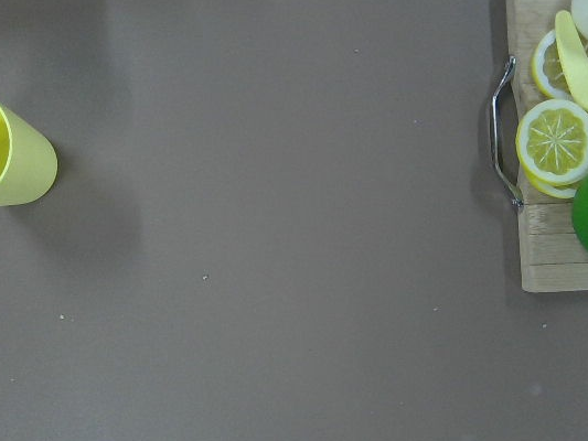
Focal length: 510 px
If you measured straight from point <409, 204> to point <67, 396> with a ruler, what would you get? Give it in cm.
about 28.5 cm
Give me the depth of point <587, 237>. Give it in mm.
about 334 mm
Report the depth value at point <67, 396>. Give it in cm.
about 37.1 cm
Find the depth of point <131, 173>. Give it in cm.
about 38.0 cm
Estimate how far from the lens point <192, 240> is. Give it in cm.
about 37.7 cm
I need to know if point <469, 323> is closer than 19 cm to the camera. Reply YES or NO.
NO
